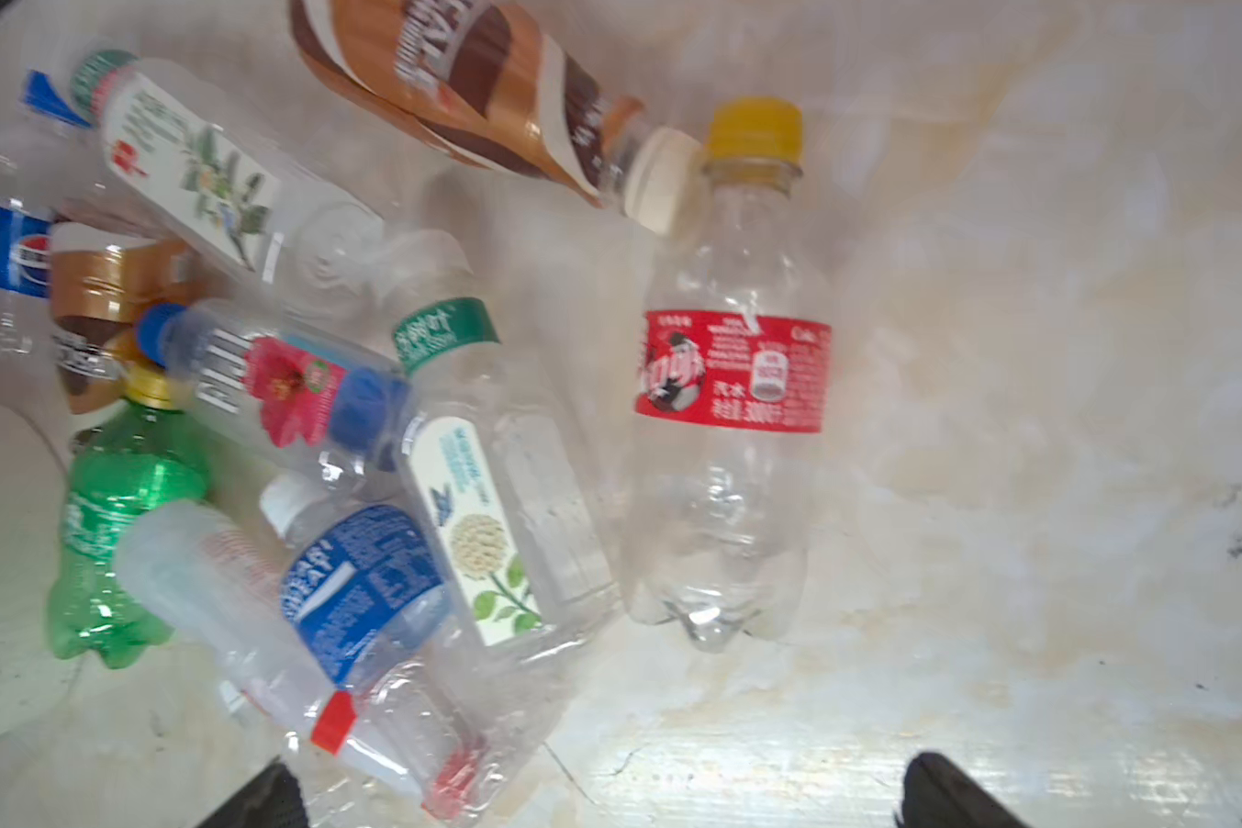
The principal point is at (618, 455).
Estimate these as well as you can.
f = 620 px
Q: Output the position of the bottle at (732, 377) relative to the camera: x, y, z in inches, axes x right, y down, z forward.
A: (1.5, -0.7, 7.1)
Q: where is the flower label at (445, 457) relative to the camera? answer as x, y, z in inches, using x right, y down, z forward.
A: (-2.2, 0.2, 8.7)
